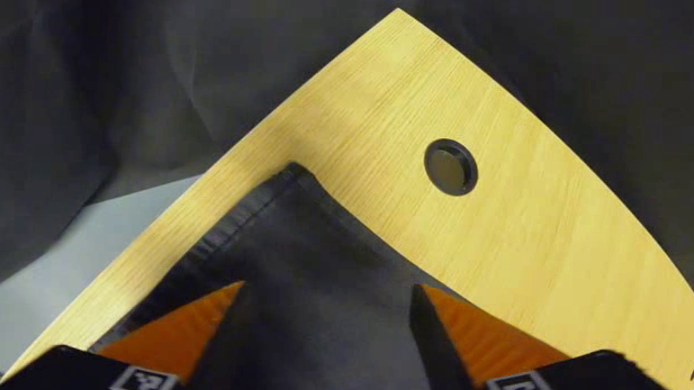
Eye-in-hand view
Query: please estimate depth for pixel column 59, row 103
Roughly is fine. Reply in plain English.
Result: I'd estimate 436 mm.
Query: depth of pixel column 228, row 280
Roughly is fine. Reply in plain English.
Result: It's about 192 mm away.
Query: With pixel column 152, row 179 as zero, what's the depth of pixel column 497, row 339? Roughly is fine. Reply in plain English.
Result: Roughly -723 mm.
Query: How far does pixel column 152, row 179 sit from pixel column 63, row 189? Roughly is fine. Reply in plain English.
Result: ~249 mm
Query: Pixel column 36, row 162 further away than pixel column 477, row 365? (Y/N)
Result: Y
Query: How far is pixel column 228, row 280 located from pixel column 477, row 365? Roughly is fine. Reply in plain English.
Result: Looks like 146 mm.
